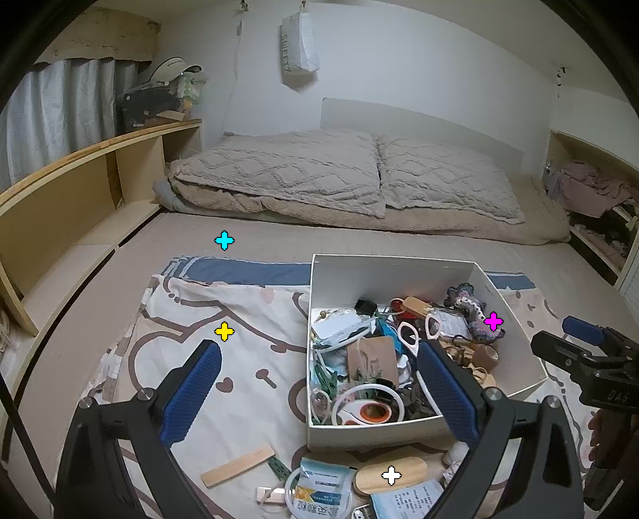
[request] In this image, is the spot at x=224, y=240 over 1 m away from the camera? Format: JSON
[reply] {"value": false}
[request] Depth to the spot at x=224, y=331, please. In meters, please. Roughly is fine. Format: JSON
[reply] {"value_m": 0.37}
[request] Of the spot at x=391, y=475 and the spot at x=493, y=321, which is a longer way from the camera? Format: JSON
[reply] {"value": "spot at x=493, y=321"}
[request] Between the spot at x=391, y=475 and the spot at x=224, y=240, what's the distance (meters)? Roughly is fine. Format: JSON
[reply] {"value_m": 0.63}
